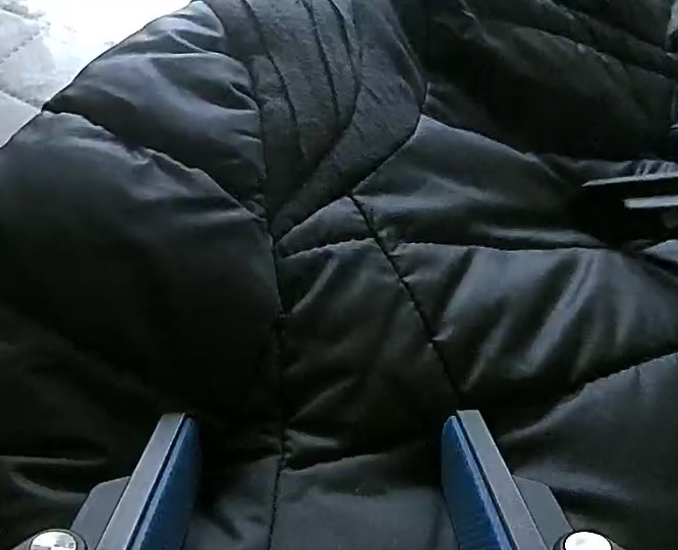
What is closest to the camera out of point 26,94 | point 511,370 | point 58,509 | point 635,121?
point 58,509

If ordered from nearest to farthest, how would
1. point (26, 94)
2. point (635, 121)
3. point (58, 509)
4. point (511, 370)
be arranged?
point (58, 509), point (511, 370), point (635, 121), point (26, 94)

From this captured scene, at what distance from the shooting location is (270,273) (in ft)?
0.432

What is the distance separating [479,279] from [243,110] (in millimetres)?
70

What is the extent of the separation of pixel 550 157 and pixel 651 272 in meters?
0.053

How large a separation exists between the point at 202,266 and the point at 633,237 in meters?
0.125

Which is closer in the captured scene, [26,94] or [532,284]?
[532,284]

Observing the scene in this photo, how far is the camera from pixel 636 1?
0.764 feet

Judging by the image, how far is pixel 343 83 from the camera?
0.538ft

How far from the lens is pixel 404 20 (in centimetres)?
18.9

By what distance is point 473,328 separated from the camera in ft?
0.456

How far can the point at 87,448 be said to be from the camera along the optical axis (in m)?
0.114

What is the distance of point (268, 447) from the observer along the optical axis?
125 mm

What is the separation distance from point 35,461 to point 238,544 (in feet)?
0.142

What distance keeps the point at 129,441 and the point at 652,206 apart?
0.487ft

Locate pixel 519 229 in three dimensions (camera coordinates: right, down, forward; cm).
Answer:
(4.9, -1.2, 16.7)

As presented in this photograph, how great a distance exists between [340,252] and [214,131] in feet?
0.132

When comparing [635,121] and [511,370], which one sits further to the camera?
[635,121]

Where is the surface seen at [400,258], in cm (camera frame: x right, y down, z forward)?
(1.4, -0.4, 14.4)

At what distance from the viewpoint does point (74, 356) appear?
11.9 cm

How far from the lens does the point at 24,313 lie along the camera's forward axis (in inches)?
4.72

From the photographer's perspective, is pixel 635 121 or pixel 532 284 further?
pixel 635 121

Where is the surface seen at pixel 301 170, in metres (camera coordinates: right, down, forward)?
(-0.009, -0.025, 0.149)
